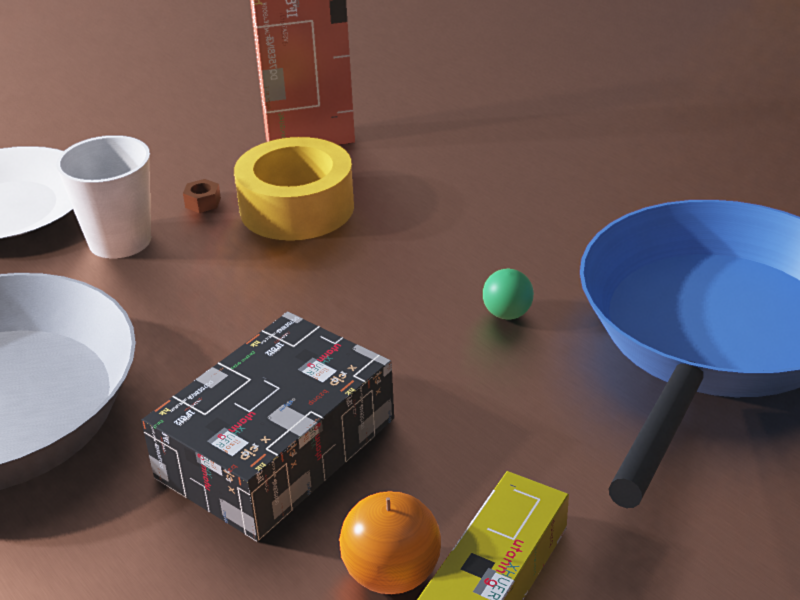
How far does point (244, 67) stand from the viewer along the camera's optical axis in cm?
141.0

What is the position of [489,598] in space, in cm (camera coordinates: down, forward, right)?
(18.3, 72.3, 5.5)

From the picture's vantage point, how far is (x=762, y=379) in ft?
2.89

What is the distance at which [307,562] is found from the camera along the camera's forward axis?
0.80 metres

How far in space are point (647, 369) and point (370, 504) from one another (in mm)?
290

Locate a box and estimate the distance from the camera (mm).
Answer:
[270, 423], 821 mm

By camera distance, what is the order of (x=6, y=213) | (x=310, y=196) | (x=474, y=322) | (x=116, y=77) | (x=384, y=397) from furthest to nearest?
(x=116, y=77), (x=6, y=213), (x=310, y=196), (x=474, y=322), (x=384, y=397)

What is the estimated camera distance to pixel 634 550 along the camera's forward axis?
79.6 cm

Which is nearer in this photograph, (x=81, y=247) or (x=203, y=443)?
(x=203, y=443)

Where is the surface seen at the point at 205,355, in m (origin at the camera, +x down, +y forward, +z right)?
(0.046, 0.977, -0.161)

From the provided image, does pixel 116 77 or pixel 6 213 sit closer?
pixel 6 213

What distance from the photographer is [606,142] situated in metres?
1.24

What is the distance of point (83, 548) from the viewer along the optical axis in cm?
81.3

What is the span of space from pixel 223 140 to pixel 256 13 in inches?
6.67

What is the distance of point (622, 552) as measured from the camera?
0.79m

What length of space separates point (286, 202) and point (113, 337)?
216mm

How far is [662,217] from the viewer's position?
3.461ft

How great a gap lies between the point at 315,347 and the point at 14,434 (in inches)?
9.49
